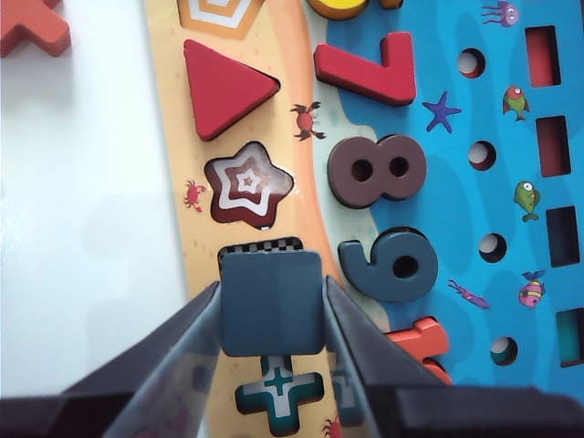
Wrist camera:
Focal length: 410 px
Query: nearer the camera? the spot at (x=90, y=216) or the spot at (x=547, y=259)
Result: Should be the spot at (x=90, y=216).
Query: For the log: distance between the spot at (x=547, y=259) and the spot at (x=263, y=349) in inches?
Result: Somewhere around 5.1 in.
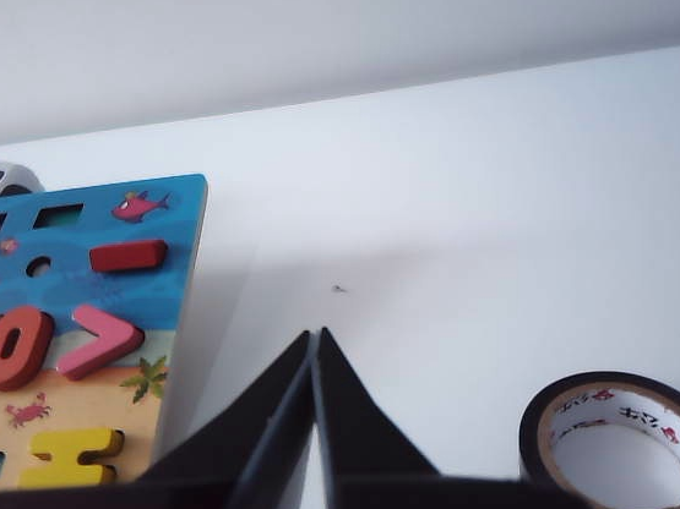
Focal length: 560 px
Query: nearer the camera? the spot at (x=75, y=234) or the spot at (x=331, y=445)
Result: Should be the spot at (x=331, y=445).
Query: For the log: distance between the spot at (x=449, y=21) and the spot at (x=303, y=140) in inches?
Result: Somewhere around 7.1 in.
